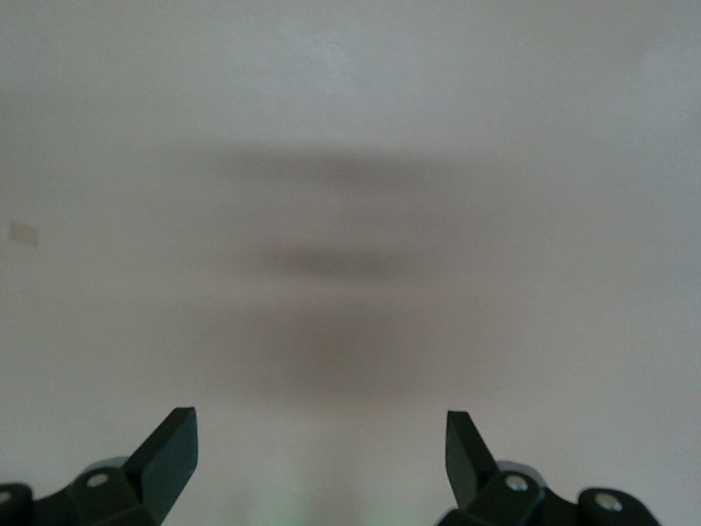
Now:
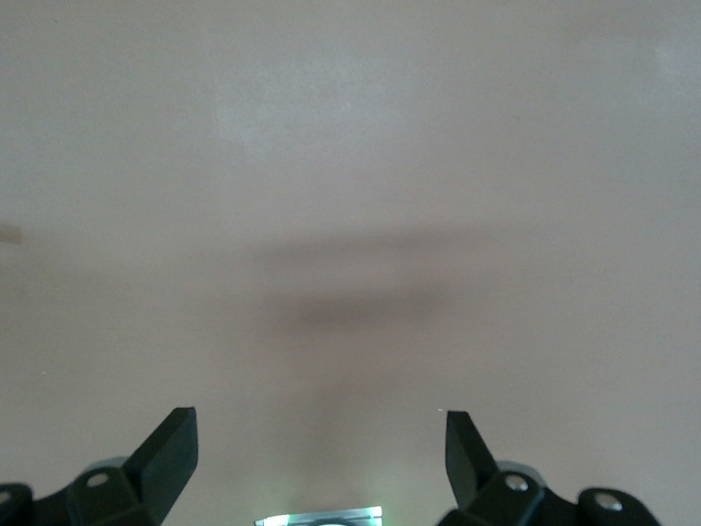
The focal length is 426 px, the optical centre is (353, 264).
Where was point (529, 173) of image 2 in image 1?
[622, 246]
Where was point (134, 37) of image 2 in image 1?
[203, 25]
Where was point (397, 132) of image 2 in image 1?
[492, 182]
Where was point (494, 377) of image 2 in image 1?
[533, 441]
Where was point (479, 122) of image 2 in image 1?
[584, 184]
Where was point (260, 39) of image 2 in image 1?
[357, 52]
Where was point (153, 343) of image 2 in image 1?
[179, 371]
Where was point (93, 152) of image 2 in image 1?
[136, 156]
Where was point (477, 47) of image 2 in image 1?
[603, 101]
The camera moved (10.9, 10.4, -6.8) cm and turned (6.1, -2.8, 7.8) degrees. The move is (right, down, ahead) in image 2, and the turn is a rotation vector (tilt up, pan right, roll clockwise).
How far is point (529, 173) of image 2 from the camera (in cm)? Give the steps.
Match in image 1: (622, 246)
Lens distortion: small
Without the rotation = (622, 246) rotated by (-6.1, 2.8, -7.8) degrees = (649, 253)
Disparity in x = 649 - 529 = 120 px
Pixels from centre = 649 - 353 = 296 px
Depth = (focal length · move right - pixels from centre · move ahead) / disparity = (426 · 10.9 - 296 · (-6.8)) / 120 = (4643.4 - (-2012.8)) / 120 = 6656.2 / 120 = 55.5 cm
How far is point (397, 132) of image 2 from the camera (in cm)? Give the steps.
Match in image 1: (492, 182)
Lens distortion: small
Without the rotation = (492, 182) rotated by (-6.1, 2.8, -7.8) degrees = (503, 208)
Disparity in x = 503 - 397 = 106 px
Pixels from centre = 503 - 353 = 150 px
Depth = (focal length · move right - pixels from centre · move ahead) / disparity = (426 · 10.9 - 150 · (-6.8)) / 106 = (4643.4 - (-1020)) / 106 = 5663.4 / 106 = 53.4 cm
